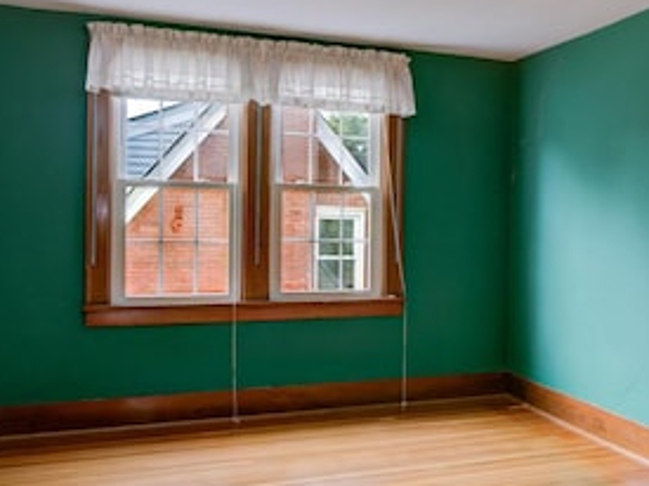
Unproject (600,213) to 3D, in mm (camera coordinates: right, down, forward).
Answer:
(1623, -175, 4465)

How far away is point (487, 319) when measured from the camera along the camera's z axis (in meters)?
5.56

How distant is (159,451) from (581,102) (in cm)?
316

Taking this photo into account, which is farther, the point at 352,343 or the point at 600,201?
the point at 352,343

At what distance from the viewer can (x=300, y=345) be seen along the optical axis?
527 centimetres

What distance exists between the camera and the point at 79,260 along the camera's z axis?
4.99 meters

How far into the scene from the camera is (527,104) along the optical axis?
5358 mm

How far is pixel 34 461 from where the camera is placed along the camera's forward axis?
4.43m

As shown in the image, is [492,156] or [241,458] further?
[492,156]

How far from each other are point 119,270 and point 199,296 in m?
0.48

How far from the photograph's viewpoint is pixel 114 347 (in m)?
5.03

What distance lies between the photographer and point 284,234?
5.28 metres

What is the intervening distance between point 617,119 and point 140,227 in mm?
2919

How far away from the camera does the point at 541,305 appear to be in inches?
203

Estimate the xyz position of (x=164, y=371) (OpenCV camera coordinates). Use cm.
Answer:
(-93, 78, 508)

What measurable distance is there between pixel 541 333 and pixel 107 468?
271 cm

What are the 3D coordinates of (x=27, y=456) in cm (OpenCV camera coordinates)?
(-151, 112, 452)

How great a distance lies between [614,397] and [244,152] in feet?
8.87

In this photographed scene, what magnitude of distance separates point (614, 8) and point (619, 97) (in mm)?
503

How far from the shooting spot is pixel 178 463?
4287mm
